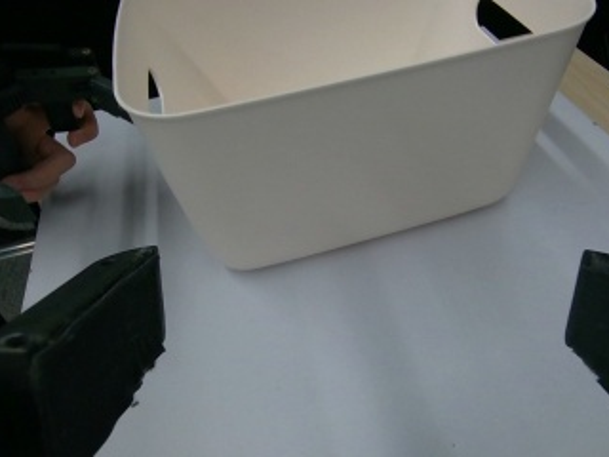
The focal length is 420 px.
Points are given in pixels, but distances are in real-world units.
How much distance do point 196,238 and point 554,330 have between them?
26.6cm

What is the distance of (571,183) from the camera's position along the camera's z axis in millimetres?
326

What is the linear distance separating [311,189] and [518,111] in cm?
13.3

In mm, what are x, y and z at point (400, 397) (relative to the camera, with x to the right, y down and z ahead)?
(57, 100, 242)

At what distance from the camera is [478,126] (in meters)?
0.243

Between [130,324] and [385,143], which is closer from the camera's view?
[130,324]

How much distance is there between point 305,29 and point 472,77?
19.2cm

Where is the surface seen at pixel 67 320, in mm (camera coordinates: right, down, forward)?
(-35, 14, 62)

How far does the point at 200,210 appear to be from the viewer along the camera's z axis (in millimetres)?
247

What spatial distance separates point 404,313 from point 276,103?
0.162 meters

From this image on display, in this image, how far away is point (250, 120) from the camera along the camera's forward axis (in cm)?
19.9

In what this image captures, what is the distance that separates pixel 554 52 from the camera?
0.217 meters

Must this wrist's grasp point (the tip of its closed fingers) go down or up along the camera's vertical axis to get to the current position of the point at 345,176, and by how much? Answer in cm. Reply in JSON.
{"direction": "up", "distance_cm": 3.8}

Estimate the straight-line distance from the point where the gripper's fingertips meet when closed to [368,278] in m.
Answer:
0.189

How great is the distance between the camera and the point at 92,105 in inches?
12.15

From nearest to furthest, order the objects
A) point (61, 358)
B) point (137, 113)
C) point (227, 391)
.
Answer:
point (61, 358)
point (137, 113)
point (227, 391)

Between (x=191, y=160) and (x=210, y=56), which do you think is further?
(x=210, y=56)

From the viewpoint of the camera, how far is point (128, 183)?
0.388 meters

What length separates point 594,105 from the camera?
401mm

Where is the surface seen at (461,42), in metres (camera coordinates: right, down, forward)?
(0.135, -0.160, 0.349)

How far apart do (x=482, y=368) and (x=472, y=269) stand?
7.2 centimetres

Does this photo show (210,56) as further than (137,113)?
Yes

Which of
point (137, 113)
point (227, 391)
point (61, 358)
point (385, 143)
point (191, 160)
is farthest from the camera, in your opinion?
point (227, 391)

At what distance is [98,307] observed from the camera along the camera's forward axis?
0.067 metres

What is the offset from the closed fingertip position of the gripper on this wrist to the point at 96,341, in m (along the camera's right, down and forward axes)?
(-0.047, 0.012, -0.045)

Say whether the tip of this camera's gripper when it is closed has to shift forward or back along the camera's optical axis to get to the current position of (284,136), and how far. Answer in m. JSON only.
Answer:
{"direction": "forward", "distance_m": 0.100}

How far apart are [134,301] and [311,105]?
148 mm
